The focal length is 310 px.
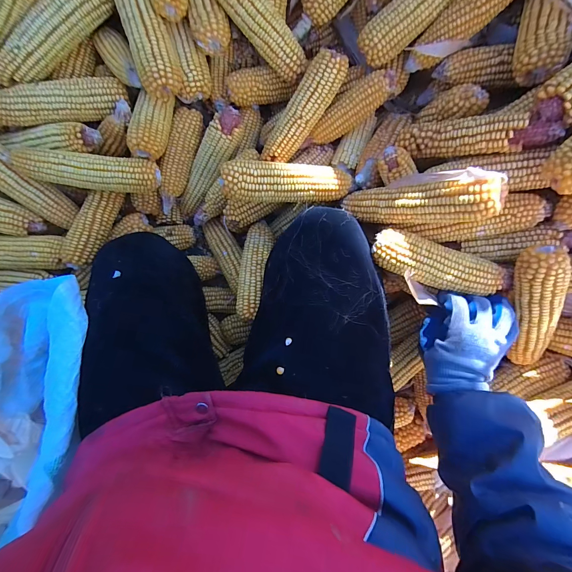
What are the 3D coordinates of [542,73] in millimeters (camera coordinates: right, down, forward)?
(303, -250, 371)

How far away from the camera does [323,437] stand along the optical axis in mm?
321

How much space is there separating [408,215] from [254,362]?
0.910 feet

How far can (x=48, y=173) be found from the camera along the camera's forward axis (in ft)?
1.49

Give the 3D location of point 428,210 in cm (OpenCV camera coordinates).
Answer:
(17.7, -9.3, 39.0)

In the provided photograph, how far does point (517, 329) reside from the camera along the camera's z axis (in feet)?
1.34

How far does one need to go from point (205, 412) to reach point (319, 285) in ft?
0.65

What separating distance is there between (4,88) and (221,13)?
12.75 inches

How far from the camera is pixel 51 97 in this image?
44.9 cm

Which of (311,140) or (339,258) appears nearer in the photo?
(339,258)

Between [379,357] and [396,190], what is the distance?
223mm

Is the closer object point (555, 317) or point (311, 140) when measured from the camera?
point (555, 317)

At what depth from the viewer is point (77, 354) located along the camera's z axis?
0.40 meters

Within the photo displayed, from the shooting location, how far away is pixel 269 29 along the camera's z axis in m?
0.42

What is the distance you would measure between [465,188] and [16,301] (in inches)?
23.94

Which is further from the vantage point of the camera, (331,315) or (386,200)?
(386,200)

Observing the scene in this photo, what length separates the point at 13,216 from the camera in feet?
1.55

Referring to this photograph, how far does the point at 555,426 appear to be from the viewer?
0.41 metres

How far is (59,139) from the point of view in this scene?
45.8 cm

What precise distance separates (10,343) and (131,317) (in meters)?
0.22

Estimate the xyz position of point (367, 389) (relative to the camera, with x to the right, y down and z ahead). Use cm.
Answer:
(9.6, 12.1, 36.8)
